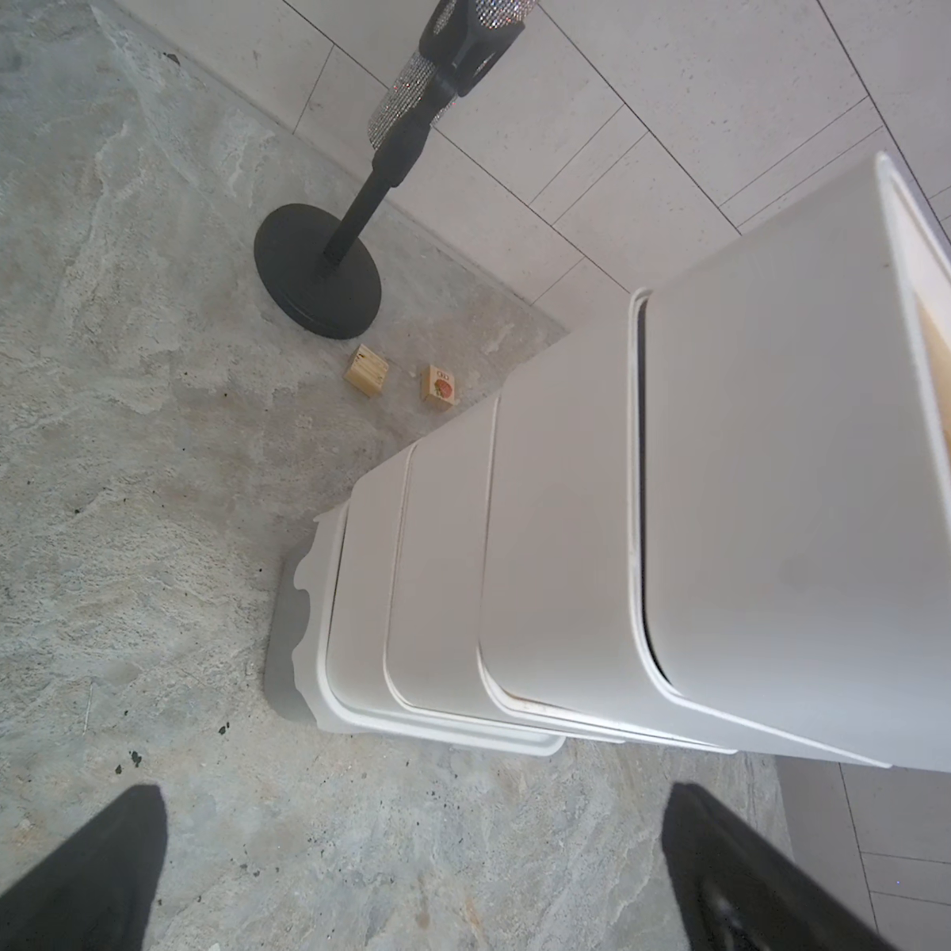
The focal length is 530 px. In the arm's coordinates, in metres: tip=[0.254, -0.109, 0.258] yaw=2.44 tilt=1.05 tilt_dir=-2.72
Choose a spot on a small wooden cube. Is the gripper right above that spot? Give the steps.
Small wooden cube: pixel (370, 368)
Where the gripper would land: (137, 776)
Error right in the image ≈ 0.114 m
Error up in the image ≈ 0.280 m
Image right, in the arm's axes = (cos(yaw), sin(yaw)) = (cos(2.44), sin(2.44)) = (-0.764, 0.645)
Image up, in the arm's axes = (-sin(yaw), cos(yaw)) = (-0.645, -0.764)
Move = error right · image right + error up · image up = 0.114 · (-0.764, 0.645) + 0.280 · (-0.645, -0.764) = (-0.268, -0.140) m
Goal = tip + move = (0.254, -0.109) + (-0.268, -0.140) = (-0.014, -0.249) m
Distance to move = √((-0.268)² + (-0.140)²) = 0.302 m
Lined up (within 0.02 m)? 0.302 ≥ 0.02, so no
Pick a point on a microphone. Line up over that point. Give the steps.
Microphone: pixel (317, 269)
Where the gripper would land: (137, 776)
Error right in the image ≈ 0.060 m
Error up in the image ≈ 0.347 m
Image right, in the arm's axes = (cos(yaw), sin(yaw)) = (cos(2.44), sin(2.44)) = (-0.764, 0.645)
Image up, in the arm's axes = (-sin(yaw), cos(yaw)) = (-0.645, -0.764)
Move = error right · image right + error up · image up = 0.060 · (-0.764, 0.645) + 0.347 · (-0.645, -0.764) = (-0.270, -0.226) m
Goal = tip + move = (0.254, -0.109) + (-0.270, -0.226) = (-0.016, -0.335) m
Distance to move = √((-0.270)² + (-0.226)²) = 0.352 m
Lined up before moving (within 0.02 m)? 0.352 ≥ 0.02, so no
